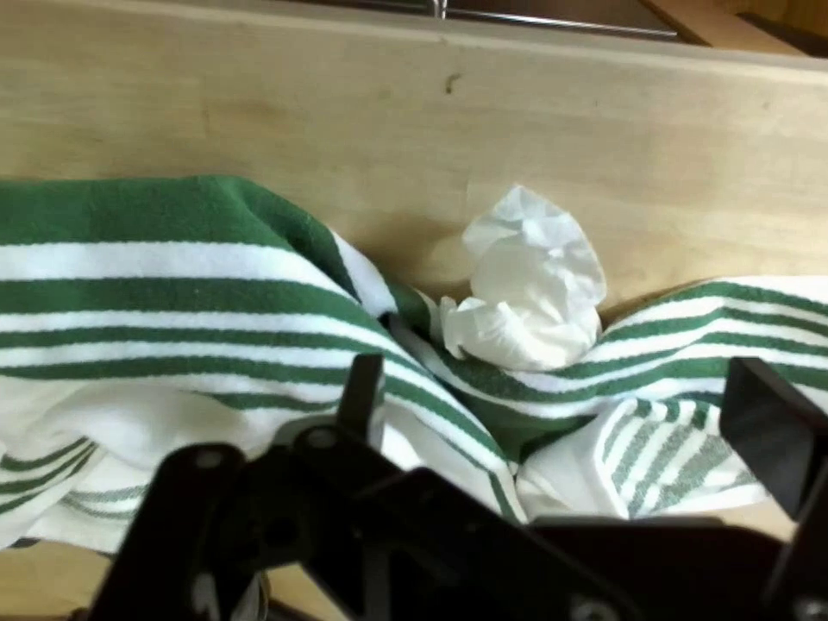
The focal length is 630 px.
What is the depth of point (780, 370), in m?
0.270
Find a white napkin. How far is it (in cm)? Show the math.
Location: (524, 326)
Edges: (475, 267), (596, 307)
Size in pixels = √((596 - 475)² + (307 - 267)²) = 127 px
Real size ≈ 4.7 cm
Depth = focal length · real size / size in pixels = 630 · 4.7 / 127 = 23.3 cm
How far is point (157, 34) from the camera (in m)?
0.216
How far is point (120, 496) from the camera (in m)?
0.317
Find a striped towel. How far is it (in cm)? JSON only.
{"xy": [122, 320], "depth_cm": 21.0}
